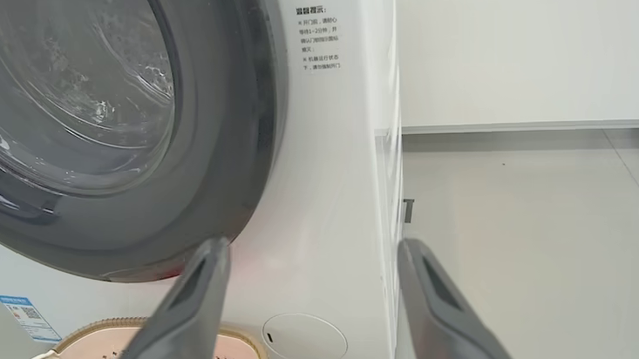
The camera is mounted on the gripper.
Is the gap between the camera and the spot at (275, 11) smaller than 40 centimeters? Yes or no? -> yes
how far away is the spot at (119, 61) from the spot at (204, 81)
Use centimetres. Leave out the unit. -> 13.4
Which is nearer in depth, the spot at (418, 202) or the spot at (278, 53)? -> spot at (278, 53)
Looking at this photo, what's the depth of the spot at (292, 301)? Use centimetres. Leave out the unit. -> 48.9
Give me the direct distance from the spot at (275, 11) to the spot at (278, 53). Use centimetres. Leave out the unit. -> 2.9
